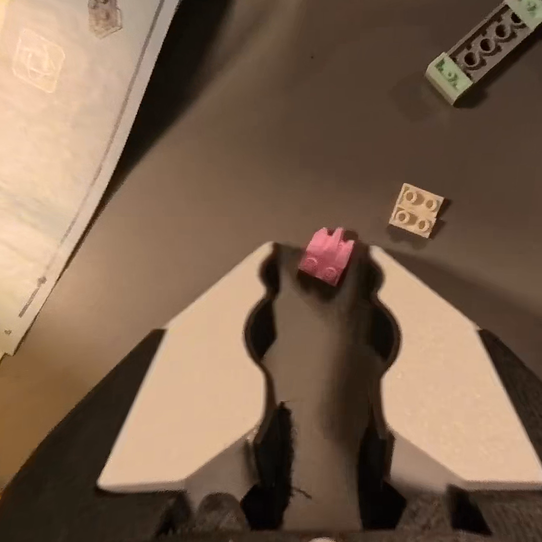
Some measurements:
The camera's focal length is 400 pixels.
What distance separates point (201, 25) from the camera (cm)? About 16.7 centimeters.
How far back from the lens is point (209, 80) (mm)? About 165 millimeters.
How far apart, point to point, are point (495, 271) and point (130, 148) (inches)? About 5.9 inches.
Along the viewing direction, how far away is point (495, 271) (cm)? About 14.5 centimeters.
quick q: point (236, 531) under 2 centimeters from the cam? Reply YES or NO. NO.
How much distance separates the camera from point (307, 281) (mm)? About 155 millimeters.
